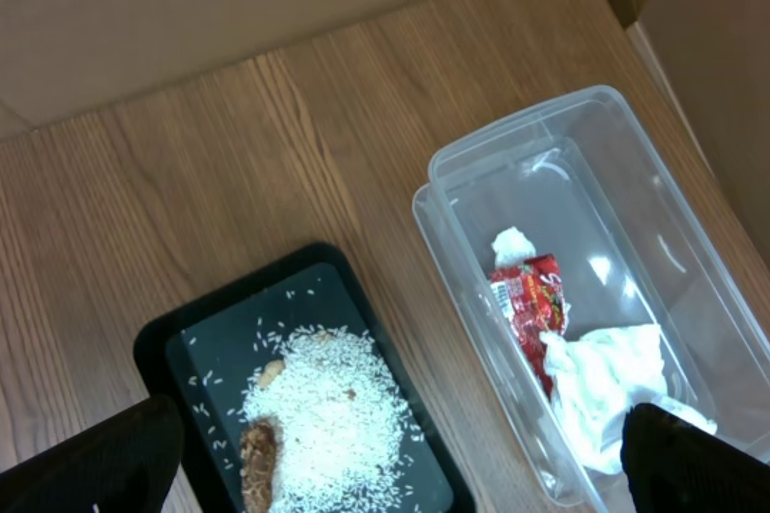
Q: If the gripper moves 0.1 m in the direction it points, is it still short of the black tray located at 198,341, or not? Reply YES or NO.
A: YES
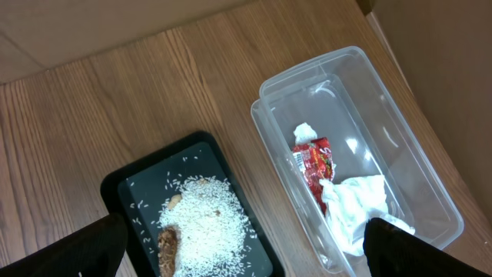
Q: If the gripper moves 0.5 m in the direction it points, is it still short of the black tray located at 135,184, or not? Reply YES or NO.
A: NO
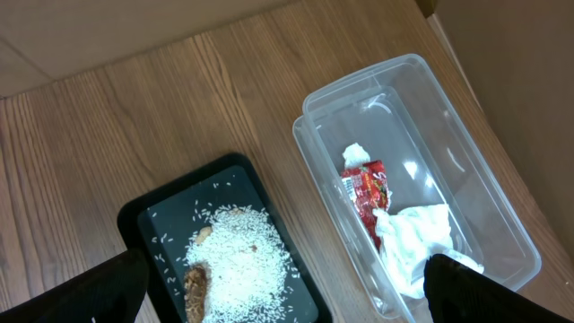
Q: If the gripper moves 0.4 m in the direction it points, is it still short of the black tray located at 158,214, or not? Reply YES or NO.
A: NO
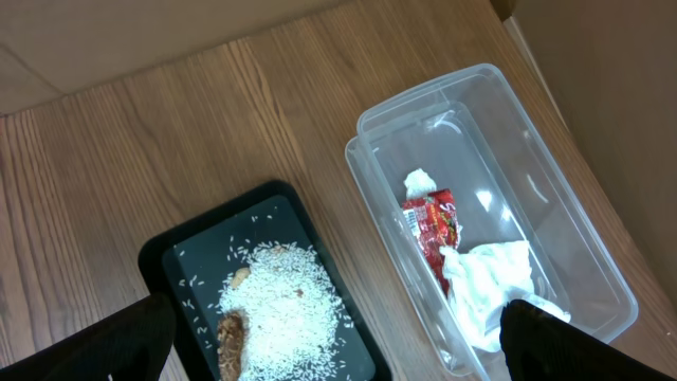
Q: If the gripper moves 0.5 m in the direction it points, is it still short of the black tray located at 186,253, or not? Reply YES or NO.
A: NO
